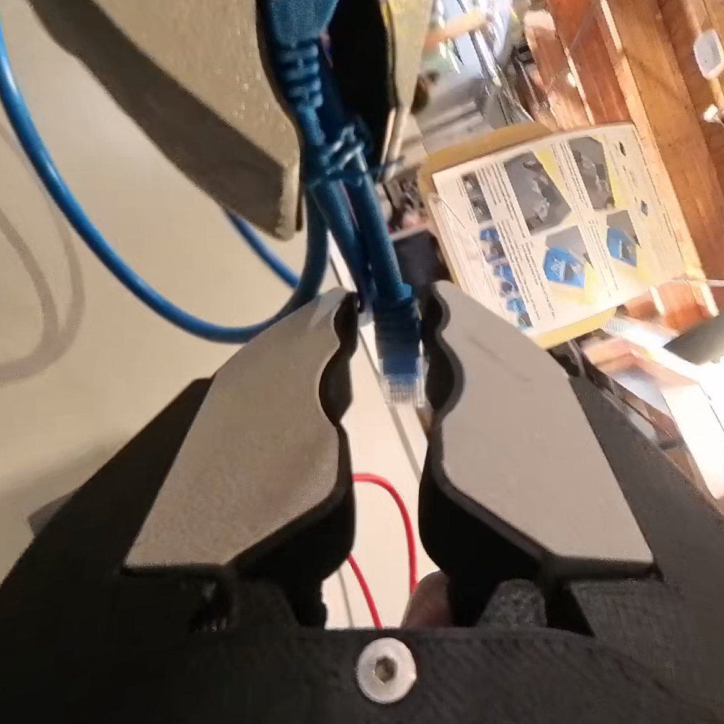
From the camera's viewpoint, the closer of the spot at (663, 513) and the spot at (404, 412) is the spot at (663, 513).
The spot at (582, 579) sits 6 cm from the camera.
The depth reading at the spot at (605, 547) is 7 cm.
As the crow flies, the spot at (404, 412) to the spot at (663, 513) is 70 cm.
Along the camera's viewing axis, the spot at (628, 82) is 429 cm out.
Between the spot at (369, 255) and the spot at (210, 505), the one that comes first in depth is the spot at (210, 505).
